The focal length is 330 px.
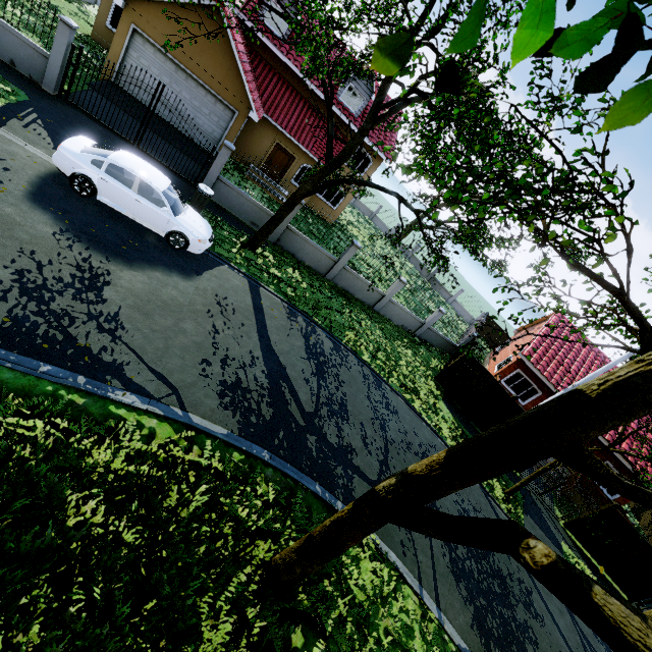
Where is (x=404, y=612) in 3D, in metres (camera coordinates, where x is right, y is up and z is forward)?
(1.73, -6.29, 7.15)

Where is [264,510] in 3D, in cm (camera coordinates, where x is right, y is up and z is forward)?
(-123, -369, 651)

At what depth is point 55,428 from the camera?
5.27 metres

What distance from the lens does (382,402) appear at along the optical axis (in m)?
12.8

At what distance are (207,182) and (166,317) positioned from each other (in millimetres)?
8542

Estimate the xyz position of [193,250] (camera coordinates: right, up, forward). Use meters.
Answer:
(-4.41, 2.52, 10.80)

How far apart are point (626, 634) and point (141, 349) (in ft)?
26.3

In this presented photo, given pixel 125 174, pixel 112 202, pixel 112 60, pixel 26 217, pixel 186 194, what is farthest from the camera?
pixel 112 60

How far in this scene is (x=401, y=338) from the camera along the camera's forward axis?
19391 mm

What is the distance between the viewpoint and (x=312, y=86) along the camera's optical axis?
804 inches

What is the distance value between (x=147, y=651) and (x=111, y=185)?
10387mm

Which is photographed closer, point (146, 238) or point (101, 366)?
point (101, 366)

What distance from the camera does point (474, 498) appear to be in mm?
12492

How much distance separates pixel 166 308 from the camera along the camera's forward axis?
28.3ft

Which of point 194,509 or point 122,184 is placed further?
point 122,184

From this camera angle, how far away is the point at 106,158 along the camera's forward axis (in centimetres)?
910

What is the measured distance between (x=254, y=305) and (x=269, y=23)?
1841 centimetres

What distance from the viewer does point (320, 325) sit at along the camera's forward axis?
13.7 metres

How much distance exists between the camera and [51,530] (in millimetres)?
4422

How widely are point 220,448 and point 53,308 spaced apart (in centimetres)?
443

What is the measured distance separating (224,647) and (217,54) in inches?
800

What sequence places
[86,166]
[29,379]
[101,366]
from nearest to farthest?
[29,379]
[101,366]
[86,166]

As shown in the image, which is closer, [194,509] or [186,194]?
[194,509]
